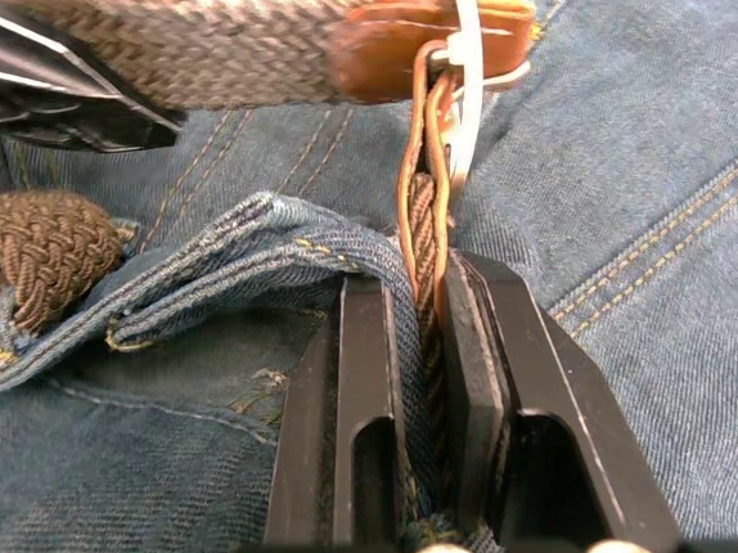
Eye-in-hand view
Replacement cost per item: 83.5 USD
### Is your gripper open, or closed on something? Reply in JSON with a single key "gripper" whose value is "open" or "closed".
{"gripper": "closed"}

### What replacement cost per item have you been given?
The replacement cost per item is 83.5 USD.

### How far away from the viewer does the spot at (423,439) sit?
That's 7cm.

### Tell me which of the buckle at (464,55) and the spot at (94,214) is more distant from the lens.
The spot at (94,214), by depth.

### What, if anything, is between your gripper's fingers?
A strip of blue denim and part of a brown braided strap with leather trim are between my fingers.

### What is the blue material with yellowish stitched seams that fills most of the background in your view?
It is denim, apparently from a pair of jeans.

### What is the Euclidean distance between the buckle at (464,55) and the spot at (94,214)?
roughly 10cm

